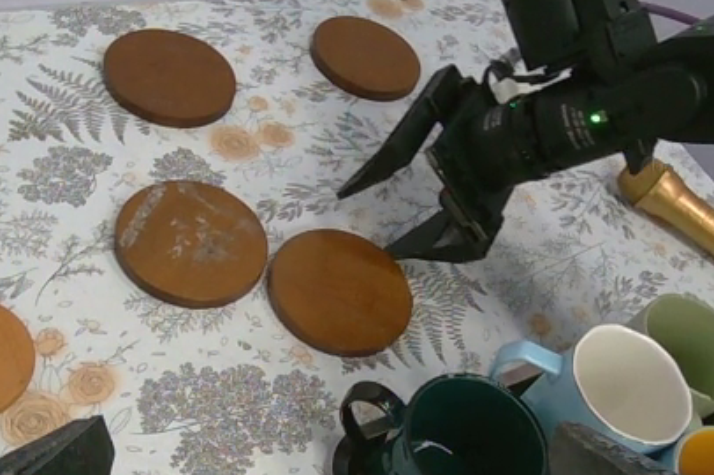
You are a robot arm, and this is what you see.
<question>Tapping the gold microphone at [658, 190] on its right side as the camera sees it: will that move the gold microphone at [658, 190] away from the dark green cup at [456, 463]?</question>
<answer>no</answer>
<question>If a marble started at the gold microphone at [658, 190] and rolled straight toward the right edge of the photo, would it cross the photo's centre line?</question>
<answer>no</answer>
